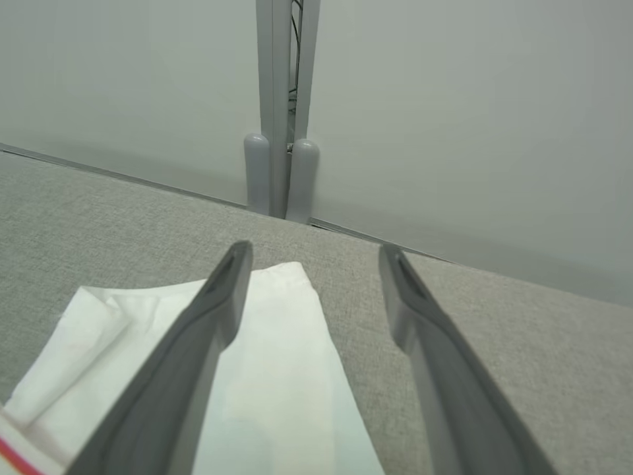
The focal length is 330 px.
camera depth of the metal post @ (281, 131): 45.1 cm
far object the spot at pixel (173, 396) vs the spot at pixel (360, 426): the spot at pixel (360, 426)
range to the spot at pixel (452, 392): 6.4 cm
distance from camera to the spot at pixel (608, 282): 48.4 cm
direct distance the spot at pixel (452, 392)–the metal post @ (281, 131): 43.4 cm
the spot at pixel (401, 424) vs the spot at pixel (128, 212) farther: the spot at pixel (128, 212)
